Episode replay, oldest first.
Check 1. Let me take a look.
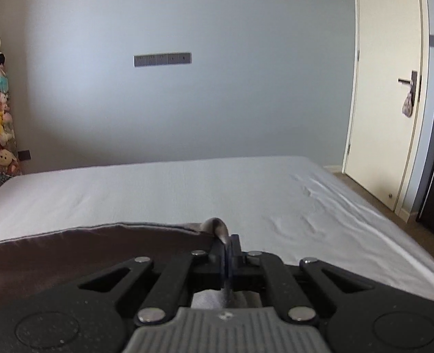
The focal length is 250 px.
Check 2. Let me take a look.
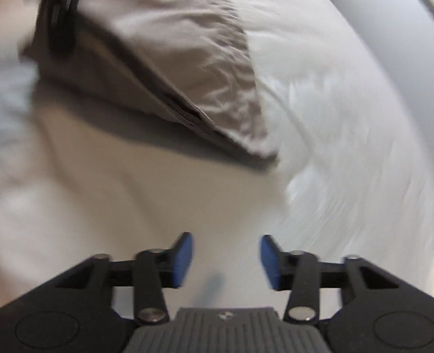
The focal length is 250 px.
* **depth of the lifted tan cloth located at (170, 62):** 0.2 metres
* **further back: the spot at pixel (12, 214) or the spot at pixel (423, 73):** The spot at pixel (423, 73)
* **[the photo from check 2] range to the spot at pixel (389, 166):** 0.5 metres
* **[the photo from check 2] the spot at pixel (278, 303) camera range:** 0.2 metres
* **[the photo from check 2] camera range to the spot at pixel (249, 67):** 0.3 metres
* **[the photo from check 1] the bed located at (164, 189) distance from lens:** 1.0 metres
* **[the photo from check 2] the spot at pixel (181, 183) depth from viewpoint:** 0.2 metres
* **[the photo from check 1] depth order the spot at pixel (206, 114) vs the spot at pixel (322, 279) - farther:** The spot at pixel (206, 114)
